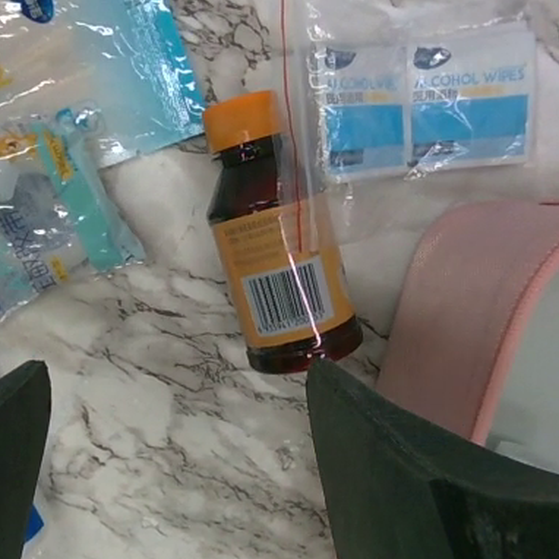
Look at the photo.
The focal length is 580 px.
Query: Where is the brown bottle at x=291, y=300 left-right relative to the gripper fingers, and how far? Tell me briefly.
Result: Maybe 3.8 centimetres right.
Query: How much farther forward along the approach axis is the brown bottle at x=291, y=300 than the fingertips? Tell me briefly.
Result: 4.7 centimetres from the fingertips.
